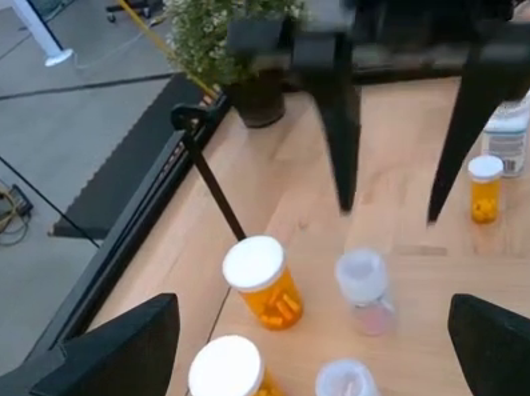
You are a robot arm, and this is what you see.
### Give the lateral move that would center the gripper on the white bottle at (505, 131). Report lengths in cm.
right 19.6

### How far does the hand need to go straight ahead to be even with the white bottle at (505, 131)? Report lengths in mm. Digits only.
298

